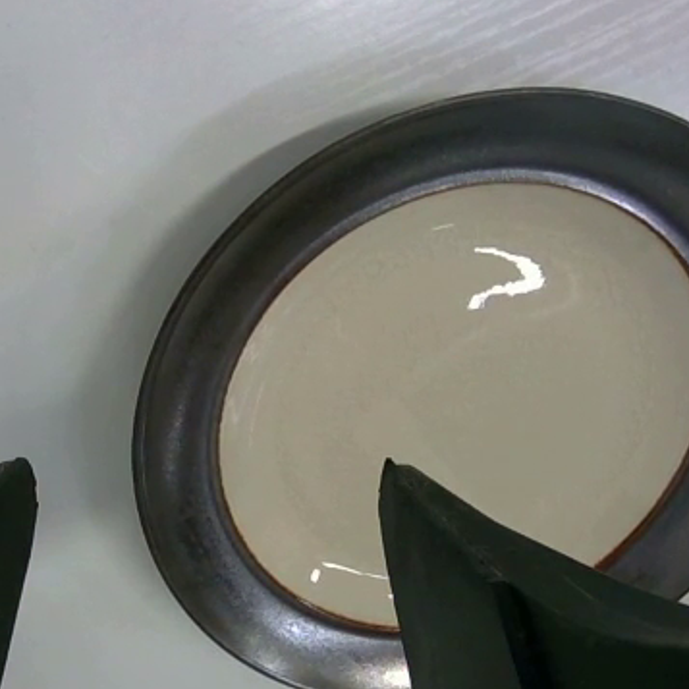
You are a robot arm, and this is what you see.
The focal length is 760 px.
Operator: Figure out the distance from the fingertips to the plain dark-rimmed plate at column 614, row 149.
Robot: 5.9 inches.
